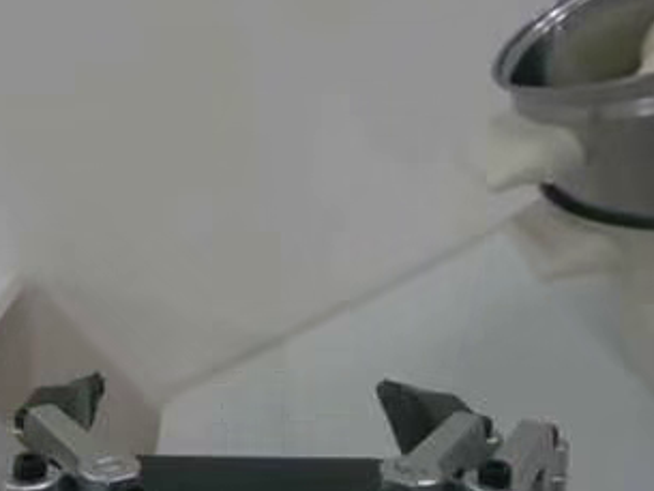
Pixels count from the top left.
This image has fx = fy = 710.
**Work out how far the spot at (243,434) is from the camera's viewpoint. Measure in centimetres.**
64.5

**need distance the spot at (174,395) to the spot at (318,324)
Measure in centimetres.**
17.9

**does the camera sit more than 51 cm from the spot at (496,159)**
No.

**Depth-wise, how much farther is the spot at (318,324) than the spot at (562,13) (centimetres)?**
28.3

**Say the depth of the spot at (174,395). Measure in centimetres.**
77.1

**What is the depth value of the spot at (595,112) (centimetres)?**
33.7

**How far back from the lens is the spot at (5,54) (centimetres)?**
63.6

